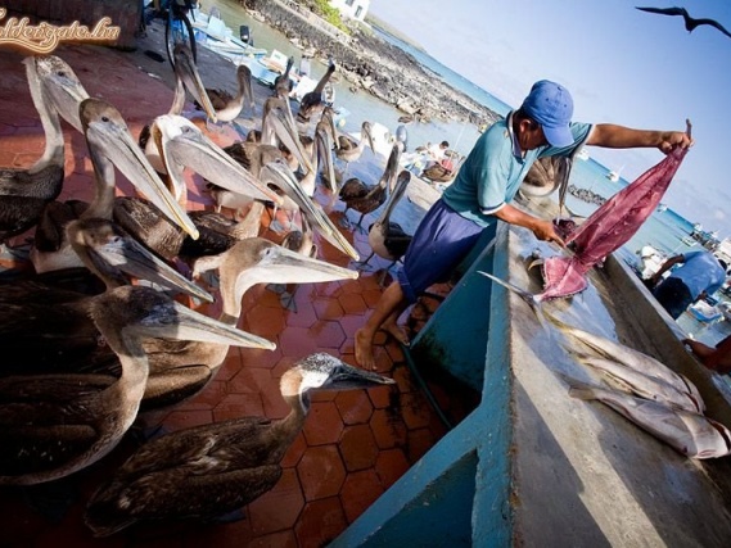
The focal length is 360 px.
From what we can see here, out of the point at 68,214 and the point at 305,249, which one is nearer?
the point at 68,214

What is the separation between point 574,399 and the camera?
194 centimetres

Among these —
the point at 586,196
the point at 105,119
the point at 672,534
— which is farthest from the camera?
the point at 586,196

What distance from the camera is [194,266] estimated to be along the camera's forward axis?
349cm

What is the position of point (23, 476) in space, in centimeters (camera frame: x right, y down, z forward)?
(-162, 96, 172)

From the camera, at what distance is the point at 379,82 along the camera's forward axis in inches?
1026

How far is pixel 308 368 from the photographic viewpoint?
2.25 meters

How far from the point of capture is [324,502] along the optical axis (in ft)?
8.40

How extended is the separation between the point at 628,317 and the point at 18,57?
937 centimetres

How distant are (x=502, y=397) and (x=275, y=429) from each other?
4.65ft

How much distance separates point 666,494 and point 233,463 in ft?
7.30

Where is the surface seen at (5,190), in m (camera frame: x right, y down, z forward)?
(-2.71, -0.63, 2.73)

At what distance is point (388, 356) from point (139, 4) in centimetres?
1030

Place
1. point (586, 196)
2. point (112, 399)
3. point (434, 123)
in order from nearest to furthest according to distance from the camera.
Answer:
point (112, 399), point (434, 123), point (586, 196)

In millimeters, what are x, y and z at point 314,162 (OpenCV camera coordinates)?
(-849, -1859, 5989)

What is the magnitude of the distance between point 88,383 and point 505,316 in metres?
2.45

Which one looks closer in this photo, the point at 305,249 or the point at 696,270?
the point at 305,249

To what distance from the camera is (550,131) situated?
9.25ft

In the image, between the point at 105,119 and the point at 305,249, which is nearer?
the point at 105,119

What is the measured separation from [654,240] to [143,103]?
39207 mm

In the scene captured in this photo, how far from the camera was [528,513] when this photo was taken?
1.16m

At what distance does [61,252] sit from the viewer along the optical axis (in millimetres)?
2812

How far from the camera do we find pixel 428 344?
3.94 meters
